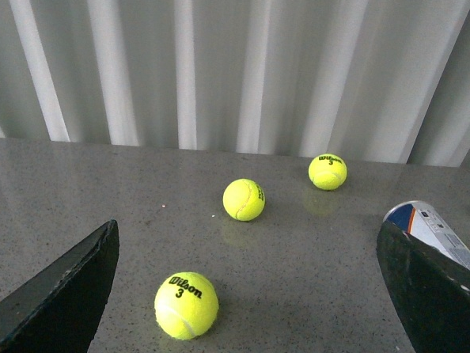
Align with the can: left or right? Right
How far forward, along the gripper's axis, is the can from the tips of the jaws? Answer in millimeters. ~218 millimeters
